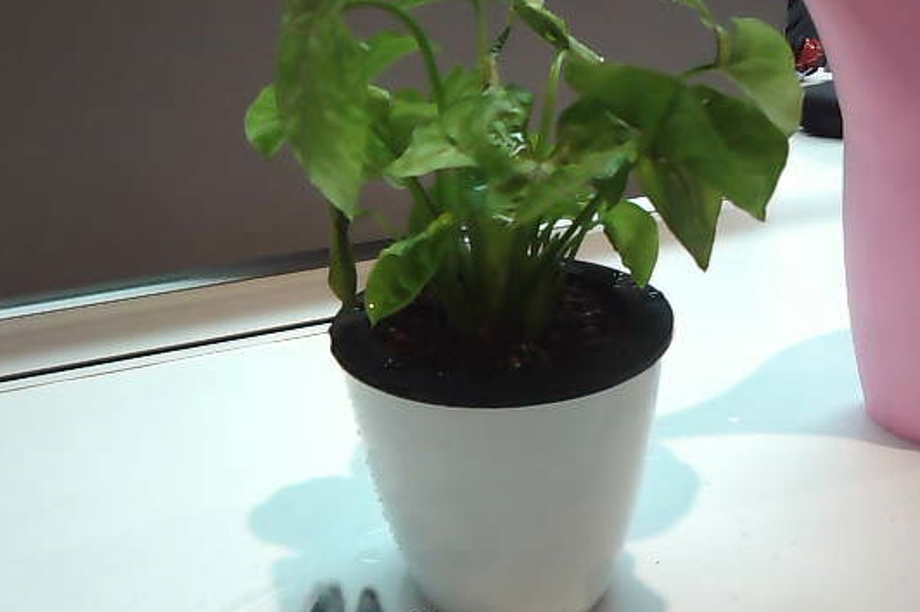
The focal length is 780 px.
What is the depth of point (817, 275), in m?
0.645
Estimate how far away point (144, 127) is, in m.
0.658
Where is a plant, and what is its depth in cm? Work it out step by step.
Location: (511, 180)
Edge pixels: (276, 73), (716, 216)
Size in pixels = sqrt((716 - 276)^2 + (216 - 73)^2) = 463 px
Real size ≈ 13.9 cm
Depth = focal length * real size / size in pixels = 780 * 13.9 / 463 = 23.4 cm
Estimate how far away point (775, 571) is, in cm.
34.6
